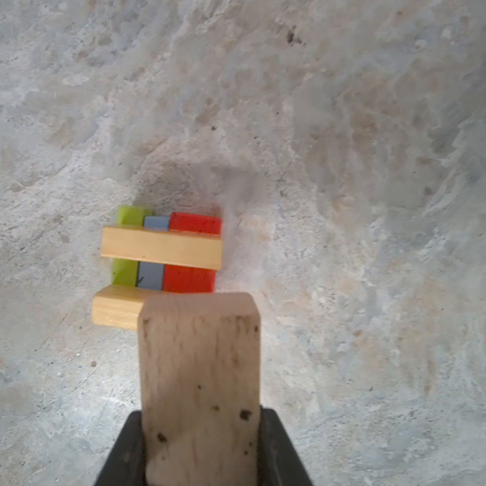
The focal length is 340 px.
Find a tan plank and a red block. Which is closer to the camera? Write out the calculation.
Tan plank: pixel (196, 331), depth ≈ 7.9 cm
Red block: pixel (186, 280), depth ≈ 19.8 cm
Depths: 7.9 < 19.8
Closer to the camera: tan plank
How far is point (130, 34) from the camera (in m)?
0.222
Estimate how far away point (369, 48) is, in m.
0.212
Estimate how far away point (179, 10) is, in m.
0.219
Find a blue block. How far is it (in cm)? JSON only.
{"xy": [148, 271], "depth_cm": 19.9}
